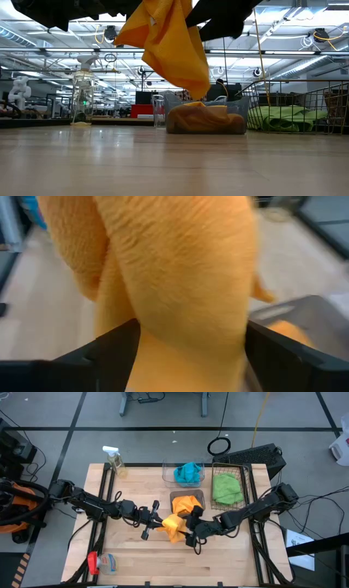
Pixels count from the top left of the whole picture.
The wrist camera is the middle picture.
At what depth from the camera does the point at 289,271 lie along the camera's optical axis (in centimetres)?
38.8

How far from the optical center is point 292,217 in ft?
1.712

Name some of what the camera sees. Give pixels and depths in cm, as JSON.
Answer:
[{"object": "cloth", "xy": [185, 277], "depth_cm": 7.9}]

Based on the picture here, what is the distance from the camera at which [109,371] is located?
0.067 meters

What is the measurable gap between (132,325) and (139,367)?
35 mm

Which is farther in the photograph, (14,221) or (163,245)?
(14,221)

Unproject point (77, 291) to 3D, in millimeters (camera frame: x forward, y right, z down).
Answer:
(325, -180, -6)

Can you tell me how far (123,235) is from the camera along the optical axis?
0.075 metres

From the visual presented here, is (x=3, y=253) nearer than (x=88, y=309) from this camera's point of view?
No

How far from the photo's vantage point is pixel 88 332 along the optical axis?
28.0 centimetres

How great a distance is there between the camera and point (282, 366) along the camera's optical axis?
0.071 m

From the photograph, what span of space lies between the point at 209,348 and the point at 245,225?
0.062 m

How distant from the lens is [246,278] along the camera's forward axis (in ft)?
0.267

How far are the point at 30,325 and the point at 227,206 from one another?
1.113 feet

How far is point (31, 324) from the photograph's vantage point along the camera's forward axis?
0.925 feet

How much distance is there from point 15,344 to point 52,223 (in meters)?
0.275

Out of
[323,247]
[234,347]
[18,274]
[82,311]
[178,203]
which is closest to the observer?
[178,203]

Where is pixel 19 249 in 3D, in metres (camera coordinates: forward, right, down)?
(0.380, -0.338, -0.099)
